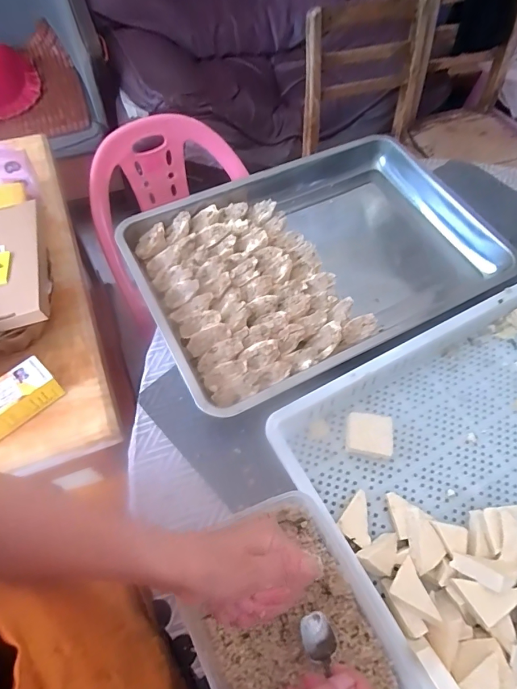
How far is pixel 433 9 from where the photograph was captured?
1.11 meters

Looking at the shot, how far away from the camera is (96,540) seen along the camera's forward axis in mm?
314

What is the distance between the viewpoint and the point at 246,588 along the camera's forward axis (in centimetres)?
28.6

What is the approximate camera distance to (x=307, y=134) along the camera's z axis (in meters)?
1.24

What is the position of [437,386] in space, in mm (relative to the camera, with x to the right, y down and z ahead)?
(230, 55, 521)

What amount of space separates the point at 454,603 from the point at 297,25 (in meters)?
1.82

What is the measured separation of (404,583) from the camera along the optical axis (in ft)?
1.26

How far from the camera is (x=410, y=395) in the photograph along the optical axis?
0.52 meters

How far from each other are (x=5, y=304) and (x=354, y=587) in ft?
1.92

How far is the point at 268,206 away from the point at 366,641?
552 millimetres

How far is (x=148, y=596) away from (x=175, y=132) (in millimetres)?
1045

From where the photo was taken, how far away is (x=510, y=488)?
45.8cm

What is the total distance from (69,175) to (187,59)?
0.55m

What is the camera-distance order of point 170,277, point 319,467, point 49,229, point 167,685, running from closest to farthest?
point 167,685 < point 319,467 < point 170,277 < point 49,229

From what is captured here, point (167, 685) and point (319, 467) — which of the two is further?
point (319, 467)

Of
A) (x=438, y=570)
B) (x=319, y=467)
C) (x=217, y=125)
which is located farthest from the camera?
(x=217, y=125)

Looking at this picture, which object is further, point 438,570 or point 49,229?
point 49,229

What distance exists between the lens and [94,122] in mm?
1303

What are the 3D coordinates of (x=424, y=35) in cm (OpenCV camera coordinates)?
(45.0, -83.5, 115.4)

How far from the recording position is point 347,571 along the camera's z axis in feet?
1.21

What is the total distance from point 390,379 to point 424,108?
1256 mm

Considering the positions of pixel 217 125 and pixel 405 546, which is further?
pixel 217 125

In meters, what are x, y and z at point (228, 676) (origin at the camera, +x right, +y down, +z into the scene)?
(-0.026, 0.286, 0.336)
